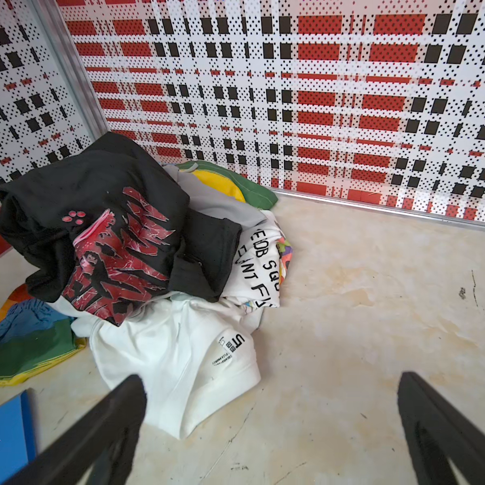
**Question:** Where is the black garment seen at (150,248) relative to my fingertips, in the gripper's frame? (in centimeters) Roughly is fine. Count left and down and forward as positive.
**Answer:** [12, 5, 18]

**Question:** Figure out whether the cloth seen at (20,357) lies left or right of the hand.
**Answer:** left

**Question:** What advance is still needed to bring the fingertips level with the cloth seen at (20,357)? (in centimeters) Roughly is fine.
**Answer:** 17

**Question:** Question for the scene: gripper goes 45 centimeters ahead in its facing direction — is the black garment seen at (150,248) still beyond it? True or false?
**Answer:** false

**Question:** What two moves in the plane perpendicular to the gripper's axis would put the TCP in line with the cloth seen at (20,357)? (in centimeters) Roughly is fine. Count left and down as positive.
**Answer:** [30, 18]

